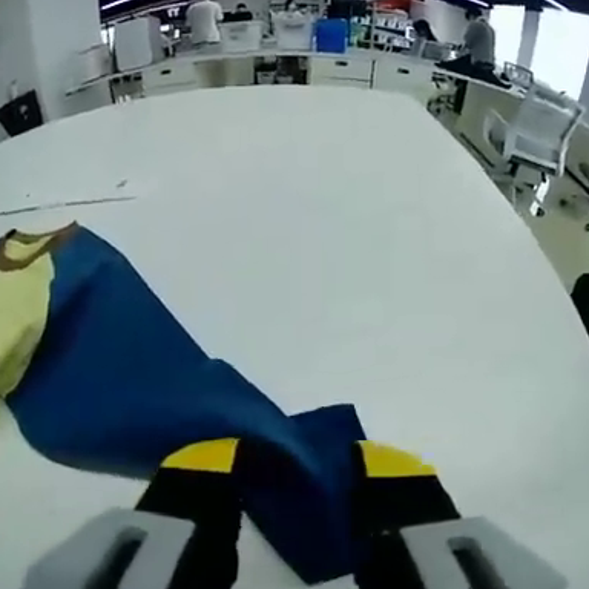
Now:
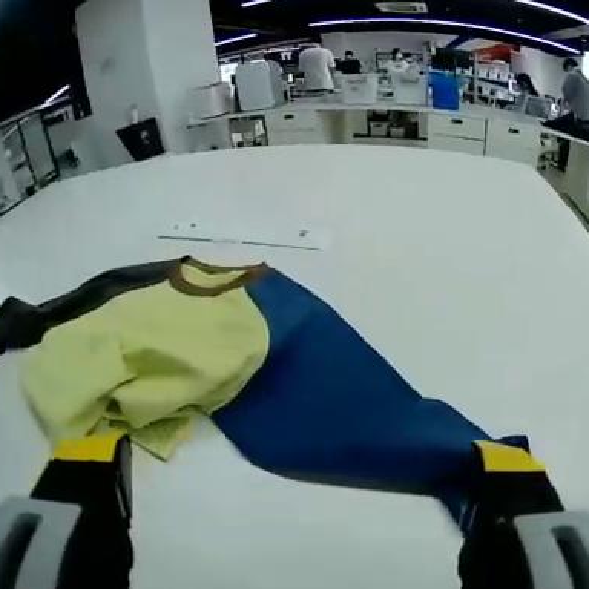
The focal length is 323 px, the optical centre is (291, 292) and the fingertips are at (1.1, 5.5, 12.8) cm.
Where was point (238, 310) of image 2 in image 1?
[38, 279]
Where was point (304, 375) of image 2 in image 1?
[87, 341]
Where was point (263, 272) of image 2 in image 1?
[72, 232]
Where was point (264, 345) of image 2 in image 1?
[43, 314]
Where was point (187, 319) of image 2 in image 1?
out of view
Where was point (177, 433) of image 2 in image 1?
out of view
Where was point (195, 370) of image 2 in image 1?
out of view
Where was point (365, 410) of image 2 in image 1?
[139, 379]
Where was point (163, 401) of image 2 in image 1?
out of view
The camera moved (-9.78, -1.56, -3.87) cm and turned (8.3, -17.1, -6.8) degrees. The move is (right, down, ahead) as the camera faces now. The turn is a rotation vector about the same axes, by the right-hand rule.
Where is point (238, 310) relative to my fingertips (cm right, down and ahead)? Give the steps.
In image 1: (38, 279)
Lens distortion: too large to triangulate
Depth by eye ~ 32.6 cm
Right of the camera = (x - centre x) * depth / focal length = (238 - 291) * 32.6 / 323 = -5.3 cm
Down from the camera = (y - centre y) * depth / focal length = (310 - 292) * 32.6 / 323 = 1.8 cm
From the fingertips = (right, down, depth) - fingertips = (-5.3, 1.8, 32.6) - (1.1, 5.5, 12.8) = (-6.4, -3.7, 19.8) cm
Between the fingers? no
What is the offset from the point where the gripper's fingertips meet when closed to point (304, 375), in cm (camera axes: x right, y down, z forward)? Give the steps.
In image 1: (87, 341)
Lens distortion: too large to triangulate
Depth by eye ~ 25.4 cm
Right of the camera = (x - centre x) * depth / focal length = (304 - 291) * 25.4 / 323 = 1.0 cm
Down from the camera = (y - centre y) * depth / focal length = (375 - 292) * 25.4 / 323 = 6.5 cm
From the fingertips = (right, down, depth) - fingertips = (1.0, 6.5, 25.4) - (1.1, 5.5, 12.8) = (-0.1, 1.0, 12.6) cm
Between the fingers? no
